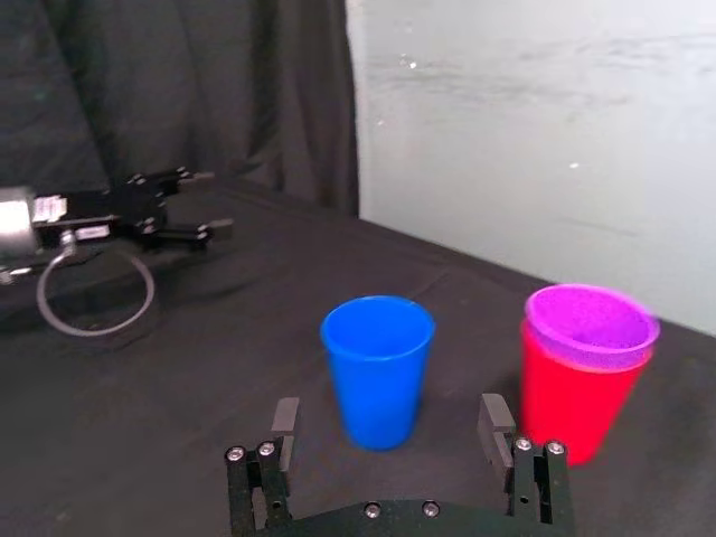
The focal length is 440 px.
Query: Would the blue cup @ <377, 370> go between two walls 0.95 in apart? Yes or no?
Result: no
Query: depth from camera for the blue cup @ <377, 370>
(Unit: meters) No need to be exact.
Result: approximately 0.23 m
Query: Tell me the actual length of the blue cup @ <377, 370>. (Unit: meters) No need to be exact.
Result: approximately 0.10 m
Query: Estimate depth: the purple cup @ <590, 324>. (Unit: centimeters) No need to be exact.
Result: approximately 27 cm
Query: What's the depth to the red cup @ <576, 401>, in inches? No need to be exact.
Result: approximately 9 in
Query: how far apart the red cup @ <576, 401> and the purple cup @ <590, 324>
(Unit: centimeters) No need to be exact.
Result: approximately 6 cm
